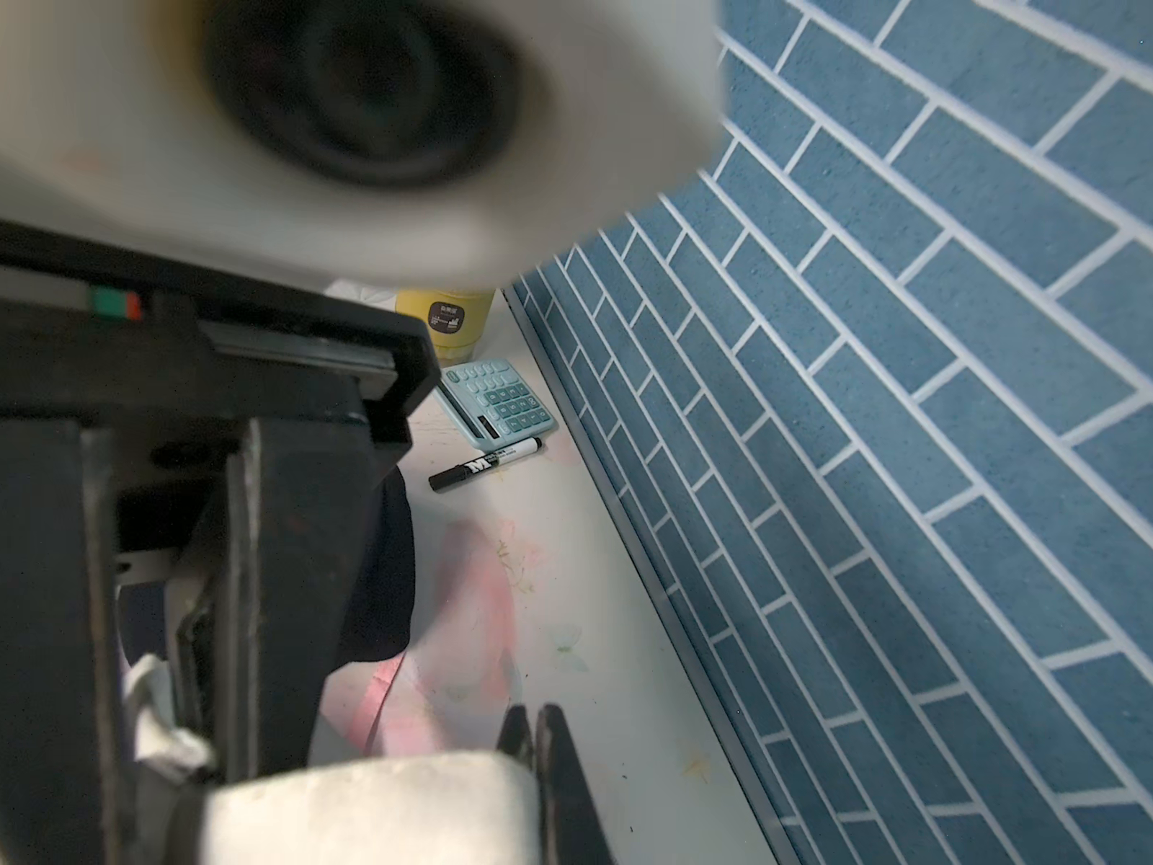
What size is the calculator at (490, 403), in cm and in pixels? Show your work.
Physical size ≈ 12.1 cm
Opposite edges: (459, 365), (519, 440)
Size in pixels = √((519 − 459)² + (440 − 365)²) = 96 px
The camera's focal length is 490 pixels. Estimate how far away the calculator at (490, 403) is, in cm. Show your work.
Depth = focal length × physical size / size in pixels = 490 × 12.1 / 96 = 61.8 cm
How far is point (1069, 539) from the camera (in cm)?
27.1
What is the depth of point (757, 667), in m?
0.46
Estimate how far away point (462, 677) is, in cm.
43.3
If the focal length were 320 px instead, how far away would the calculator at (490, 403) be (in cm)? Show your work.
Depth = focal length × physical size / size in pixels = 320 × 12.1 / 96 = 40.3 cm
